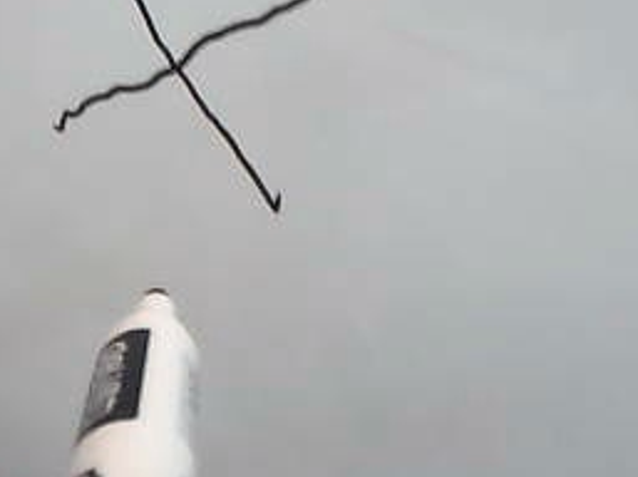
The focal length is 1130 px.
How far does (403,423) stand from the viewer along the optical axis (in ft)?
1.10

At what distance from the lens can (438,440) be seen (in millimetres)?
332

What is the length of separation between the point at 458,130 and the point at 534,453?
0.09 metres

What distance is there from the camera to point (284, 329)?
343 millimetres

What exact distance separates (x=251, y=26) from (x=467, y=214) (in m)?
0.08

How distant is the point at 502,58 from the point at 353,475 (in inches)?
5.48

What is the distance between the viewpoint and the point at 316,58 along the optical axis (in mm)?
304

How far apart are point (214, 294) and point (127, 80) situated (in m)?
0.07

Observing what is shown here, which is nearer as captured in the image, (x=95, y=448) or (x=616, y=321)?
(x=95, y=448)

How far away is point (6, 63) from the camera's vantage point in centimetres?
35.8

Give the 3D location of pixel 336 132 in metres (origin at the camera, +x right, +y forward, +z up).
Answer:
(0.005, 0.310, 0.029)

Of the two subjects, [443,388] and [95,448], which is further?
[443,388]

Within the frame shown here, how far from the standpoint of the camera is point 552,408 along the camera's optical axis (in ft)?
1.02

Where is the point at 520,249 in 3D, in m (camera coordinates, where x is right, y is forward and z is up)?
(0.051, 0.297, -0.002)

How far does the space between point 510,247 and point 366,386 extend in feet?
0.22

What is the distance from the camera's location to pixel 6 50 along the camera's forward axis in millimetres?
356

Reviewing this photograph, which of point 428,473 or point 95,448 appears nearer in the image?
point 95,448

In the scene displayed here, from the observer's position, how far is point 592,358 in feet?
0.98

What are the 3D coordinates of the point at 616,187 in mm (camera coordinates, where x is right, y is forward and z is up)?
(71, 280, 13)

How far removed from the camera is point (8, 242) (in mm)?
387

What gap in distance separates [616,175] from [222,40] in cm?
11.2
